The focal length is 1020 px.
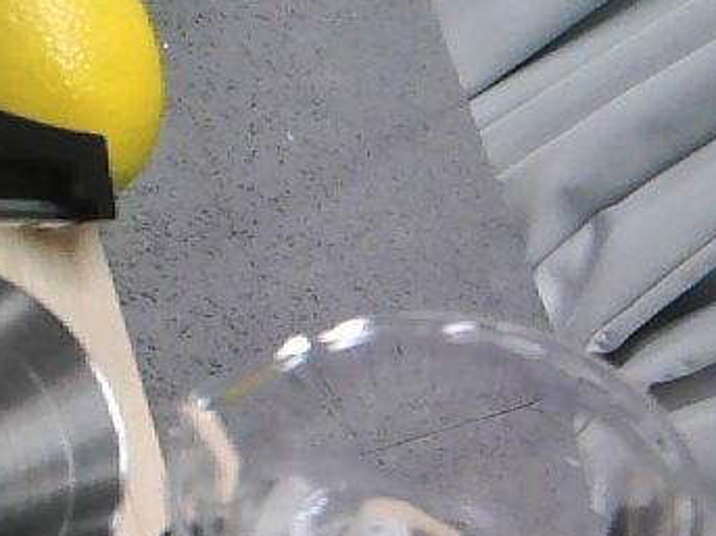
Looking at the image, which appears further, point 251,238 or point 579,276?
point 579,276

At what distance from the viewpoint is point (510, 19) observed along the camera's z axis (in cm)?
64.0

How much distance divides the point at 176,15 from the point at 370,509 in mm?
379

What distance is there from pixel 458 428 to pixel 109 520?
52 millimetres

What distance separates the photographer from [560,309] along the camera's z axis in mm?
625

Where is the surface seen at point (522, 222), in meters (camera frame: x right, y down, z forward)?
(0.103, -0.029, 0.634)

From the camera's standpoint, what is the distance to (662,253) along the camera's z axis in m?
0.57

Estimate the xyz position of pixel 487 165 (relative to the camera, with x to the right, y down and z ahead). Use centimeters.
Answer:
(8.2, -6.5, 64.2)

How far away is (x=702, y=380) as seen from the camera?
0.57 metres

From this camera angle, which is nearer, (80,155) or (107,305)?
(80,155)

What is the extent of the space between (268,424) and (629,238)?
50.7 centimetres

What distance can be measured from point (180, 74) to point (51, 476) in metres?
0.33

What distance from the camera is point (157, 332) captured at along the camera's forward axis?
381mm

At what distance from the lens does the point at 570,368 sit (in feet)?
0.36

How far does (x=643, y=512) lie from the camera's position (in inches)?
3.95

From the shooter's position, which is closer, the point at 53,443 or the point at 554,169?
the point at 53,443

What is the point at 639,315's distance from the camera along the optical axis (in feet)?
1.89
